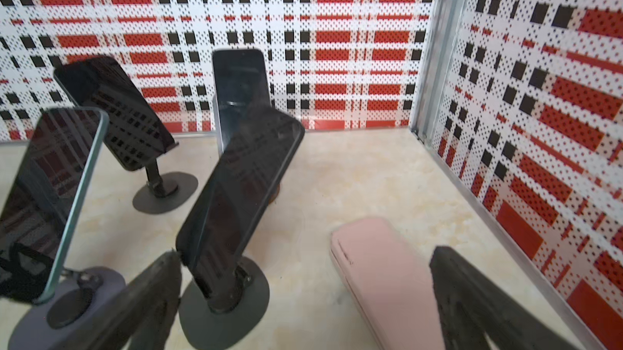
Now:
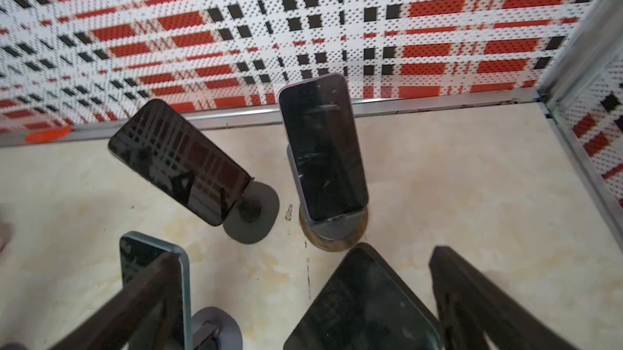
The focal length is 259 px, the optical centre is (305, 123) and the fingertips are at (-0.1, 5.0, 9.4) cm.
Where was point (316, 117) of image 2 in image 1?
[243, 77]
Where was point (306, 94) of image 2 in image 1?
[235, 59]
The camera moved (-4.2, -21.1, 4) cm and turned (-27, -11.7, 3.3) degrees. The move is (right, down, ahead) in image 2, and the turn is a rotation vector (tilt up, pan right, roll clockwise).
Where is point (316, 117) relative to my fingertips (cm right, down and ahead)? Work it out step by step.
Same point in image 1: (243, 77)
Lens distortion: small
Without the rotation = (243, 77) rotated by (27, 11.7, -3.3) degrees = (283, -65)
Parallax in y = -65 - 117 = -182 px
Pixels from centre = -65 - 123 = -188 px
Depth = (focal length · move down - pixels from centre · move ahead) / parallax = (259 · (-21.1) - (-188) · 4) / (-182) = (-5464.9 - (-752)) / (-182) = -4712.9 / (-182) = 25.9 cm
Right of the camera = (x - centre x) · depth / focal length = (316 - 305) · 25.9 / 259 = 1.1 cm
Down from the camera = (y - centre y) · depth / focal length = (117 - 123) · 25.9 / 259 = -0.6 cm
Offset = (right, down, depth) - fingertips = (1.1, -0.6, 25.9) - (-0.1, 5.0, 9.4) = (1.2, -5.6, 16.5) cm
Would closing now pinch that exact spot? no
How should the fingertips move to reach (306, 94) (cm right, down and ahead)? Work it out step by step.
Same point in image 1: (235, 59)
Lens distortion: small
Without the rotation = (235, 59) rotated by (27, 11.7, -3.3) degrees = (271, -91)
Parallax in y = -91 - 94 = -185 px
Pixels from centre = -91 - 123 = -214 px
Depth = (focal length · move down - pixels from centre · move ahead) / parallax = (259 · (-21.1) - (-214) · 4) / (-185) = (-5464.9 - (-856)) / (-185) = -4608.9 / (-185) = 24.9 cm
Right of the camera ≈ 0.0 cm
Down from the camera ≈ -2.6 cm
Offset = (right, down, depth) - fingertips = (0.0, -2.6, 24.9) - (-0.1, 5.0, 9.4) = (0.1, -7.6, 15.5) cm
Would closing now pinch that exact spot? no
